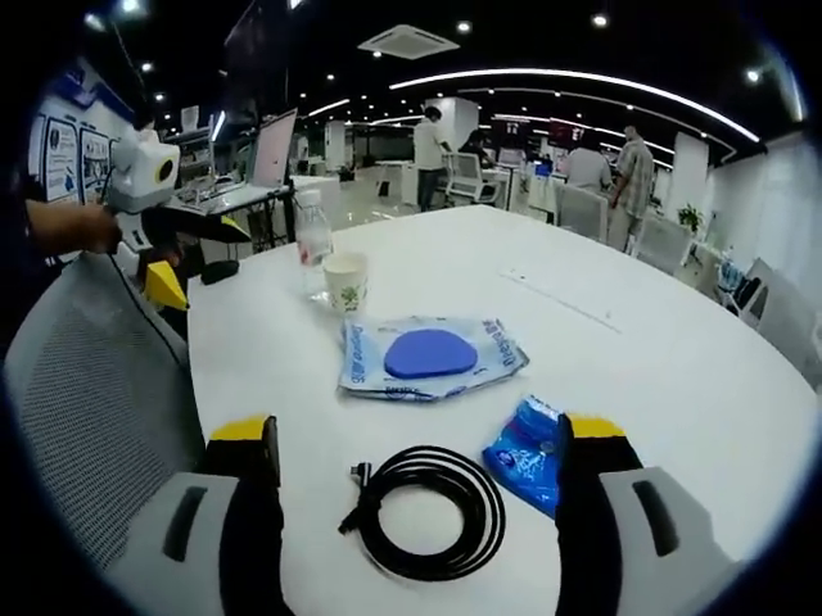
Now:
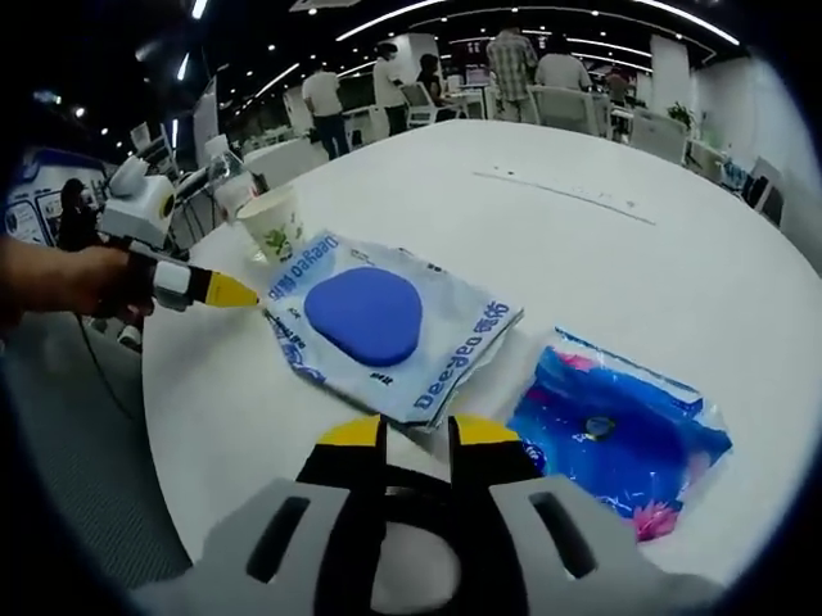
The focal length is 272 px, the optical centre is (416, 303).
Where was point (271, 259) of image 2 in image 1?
[339, 307]
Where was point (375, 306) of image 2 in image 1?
[423, 363]
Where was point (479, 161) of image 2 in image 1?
[500, 259]
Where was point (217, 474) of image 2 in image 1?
[286, 453]
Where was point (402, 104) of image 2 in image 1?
[439, 169]
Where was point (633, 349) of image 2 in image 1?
[579, 416]
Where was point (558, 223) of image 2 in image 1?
[548, 327]
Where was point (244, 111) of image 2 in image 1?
hidden
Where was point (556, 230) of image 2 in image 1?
[546, 332]
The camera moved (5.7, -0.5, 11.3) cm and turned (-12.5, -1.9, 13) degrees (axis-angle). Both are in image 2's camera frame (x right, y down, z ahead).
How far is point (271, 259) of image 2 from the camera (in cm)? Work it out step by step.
Match in image 1: (339, 307)
Lens distortion: too large to triangulate
Depth ~ 27.5 cm
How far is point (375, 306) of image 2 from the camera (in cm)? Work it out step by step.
Match in image 1: (423, 363)
Lens distortion: small
Without the rotation = (423, 363) rotated by (12.5, 1.9, -13) degrees = (438, 299)
Parallax in x = 438 - 375 = 63 px
Pixels from centre = 438 - 416 = 22 px
Depth = (focal length * move right - pixels from centre * move ahead) / parallax = (272 * 5.7 - 22 * 11.3) / 63 = (1550.4 - 248.6) / 63 = 1301.8 / 63 = 20.7 cm
